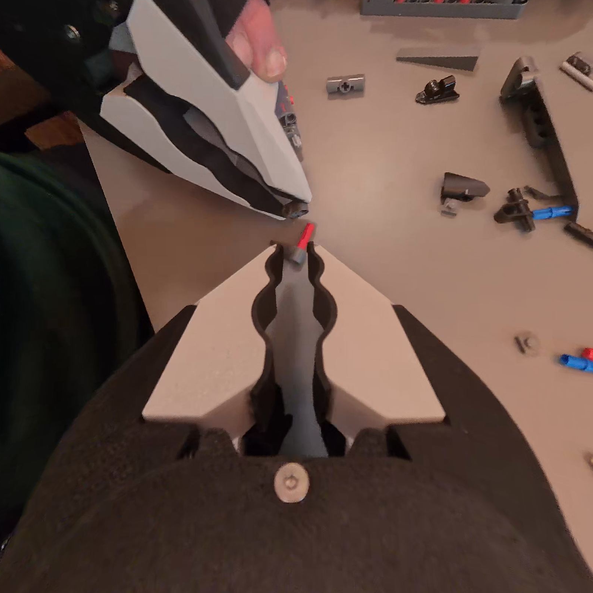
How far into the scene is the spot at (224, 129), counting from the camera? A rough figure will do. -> 12 centimeters
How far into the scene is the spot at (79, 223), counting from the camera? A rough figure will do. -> 21 centimeters
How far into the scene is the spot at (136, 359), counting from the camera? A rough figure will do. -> 8 centimeters
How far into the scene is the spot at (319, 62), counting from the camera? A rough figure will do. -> 20 centimeters
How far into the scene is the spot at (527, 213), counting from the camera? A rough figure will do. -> 15 centimeters
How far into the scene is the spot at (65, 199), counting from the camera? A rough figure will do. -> 22 centimeters
